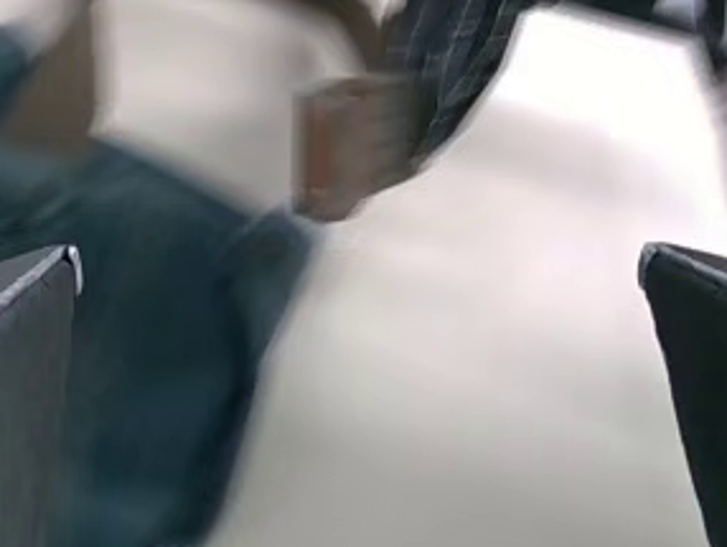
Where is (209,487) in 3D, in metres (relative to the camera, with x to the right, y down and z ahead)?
(-0.038, 0.051, 0.244)

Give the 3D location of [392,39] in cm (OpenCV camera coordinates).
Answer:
(0.8, -6.8, 28.6)

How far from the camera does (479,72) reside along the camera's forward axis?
0.278m

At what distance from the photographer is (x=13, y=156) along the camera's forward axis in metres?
0.323

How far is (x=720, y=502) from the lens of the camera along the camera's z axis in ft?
0.283

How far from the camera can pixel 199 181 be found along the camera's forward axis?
13.79 inches

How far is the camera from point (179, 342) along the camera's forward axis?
272 millimetres

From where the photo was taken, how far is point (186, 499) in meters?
0.239

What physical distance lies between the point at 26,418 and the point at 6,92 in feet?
1.052

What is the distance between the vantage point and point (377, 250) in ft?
1.204

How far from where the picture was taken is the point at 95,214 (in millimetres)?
308

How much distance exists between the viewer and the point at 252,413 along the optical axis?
287 mm

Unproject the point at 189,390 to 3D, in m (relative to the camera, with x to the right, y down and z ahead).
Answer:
(-0.046, 0.030, 0.261)
